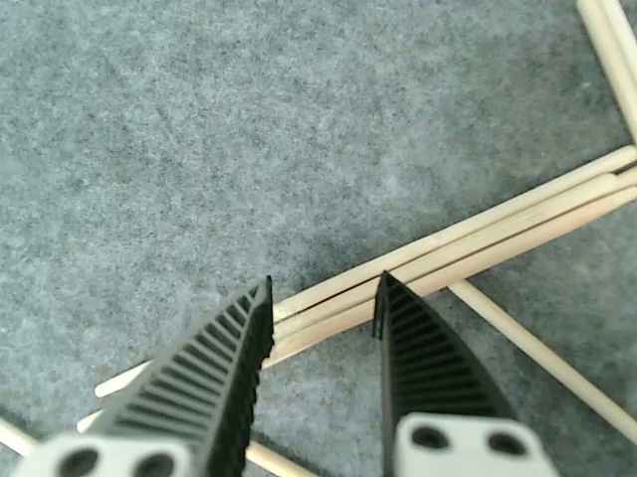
### checking depth order, the spot at pixel (265, 142) or the spot at pixel (211, 399) nearer the camera?
Of the spot at pixel (265, 142) and the spot at pixel (211, 399), nearest the camera position is the spot at pixel (211, 399).

### How far away from the viewer does the spot at pixel (458, 283) sit? Roughly is fine.
The spot at pixel (458, 283) sits 15 cm from the camera.

### How far is the spot at pixel (562, 64) located from the spot at pixel (211, 399)? Roughly is fine.
A string stretched from the spot at pixel (562, 64) to the spot at pixel (211, 399) would measure 15 cm.

### What depth would a depth sensor at the camera report for the spot at pixel (562, 64)? Roughly is fine.
The distance between the camera and the spot at pixel (562, 64) comes out to 15 cm.

### How much distance lies between the spot at pixel (584, 99) and the spot at pixel (151, 254), point to point? Roughly is fine.
The straight-line distance between the spot at pixel (584, 99) and the spot at pixel (151, 254) is 16 cm.

